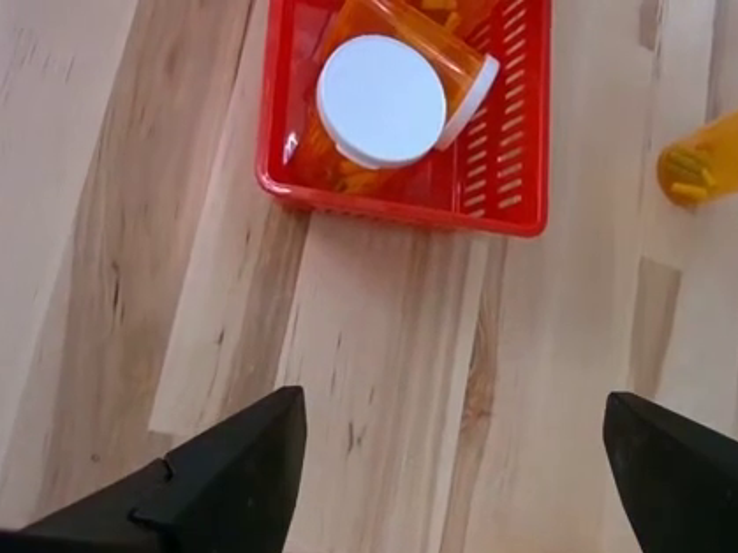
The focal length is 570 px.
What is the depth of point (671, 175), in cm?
32.5
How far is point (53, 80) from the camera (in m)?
0.22
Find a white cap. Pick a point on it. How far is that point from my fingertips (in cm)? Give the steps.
Where the fingertips would meet: at (465, 421), depth ~ 11.0 cm
White cap: at (379, 94), depth ~ 19.4 cm
Ahead = object depth - fingertip depth = 19.4 - 11.0 = 8.4 cm
Right of the fingertips ~ -2.1 cm
Down from the fingertips ~ -9.7 cm
Total distance = sqrt(ahead**2 + right**2 + down**2) = sqrt(8.4**2 + (-2.1)**2 + (-9.7)**2) = 13.0 cm
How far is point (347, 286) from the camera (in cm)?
25.5
